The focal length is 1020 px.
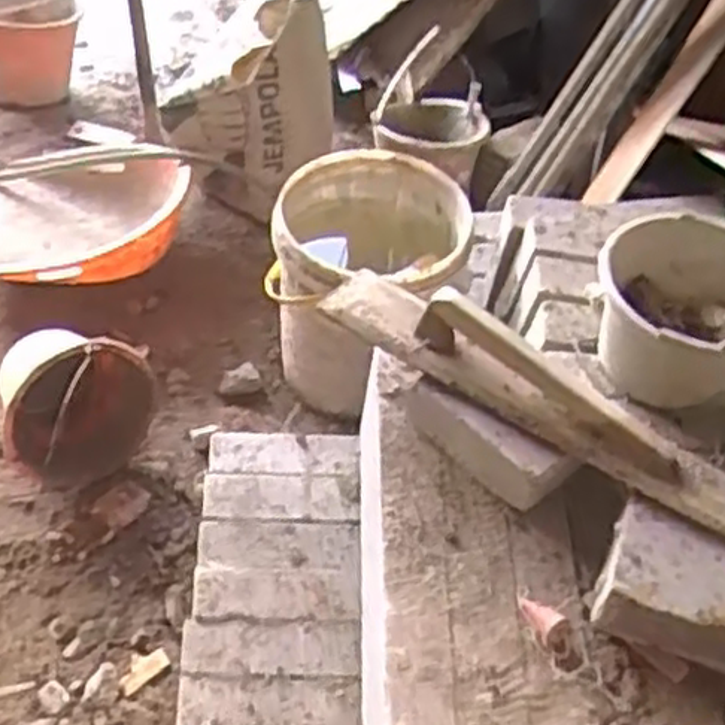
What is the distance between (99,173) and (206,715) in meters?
1.21

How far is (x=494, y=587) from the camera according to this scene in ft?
3.69

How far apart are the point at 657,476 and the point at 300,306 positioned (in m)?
0.66

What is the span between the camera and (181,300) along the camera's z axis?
6.310 ft

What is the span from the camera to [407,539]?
45.39 inches

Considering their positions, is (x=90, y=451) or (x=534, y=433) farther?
(x=90, y=451)

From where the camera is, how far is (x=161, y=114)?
77.41 inches

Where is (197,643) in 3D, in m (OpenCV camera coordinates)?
(-0.205, 0.349, 1.247)

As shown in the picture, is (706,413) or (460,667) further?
(706,413)

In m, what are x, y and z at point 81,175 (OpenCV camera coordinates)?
(-0.566, -0.377, 2.042)

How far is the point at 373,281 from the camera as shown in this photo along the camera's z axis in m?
1.34

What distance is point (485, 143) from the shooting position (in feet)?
6.91

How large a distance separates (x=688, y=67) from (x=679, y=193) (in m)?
0.23

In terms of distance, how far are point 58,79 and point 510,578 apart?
1.71 metres

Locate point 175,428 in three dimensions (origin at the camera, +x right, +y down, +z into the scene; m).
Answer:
(-0.323, 0.114, 1.743)

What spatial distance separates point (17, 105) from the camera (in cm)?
234.0

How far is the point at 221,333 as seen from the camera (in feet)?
6.26

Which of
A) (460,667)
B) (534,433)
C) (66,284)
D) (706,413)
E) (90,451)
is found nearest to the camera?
(460,667)

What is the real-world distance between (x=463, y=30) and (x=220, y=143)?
588 mm

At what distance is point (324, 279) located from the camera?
1.53m

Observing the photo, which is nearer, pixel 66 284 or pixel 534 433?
pixel 534 433

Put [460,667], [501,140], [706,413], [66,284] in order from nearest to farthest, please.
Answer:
[460,667], [706,413], [66,284], [501,140]

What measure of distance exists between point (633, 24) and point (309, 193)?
0.58 metres
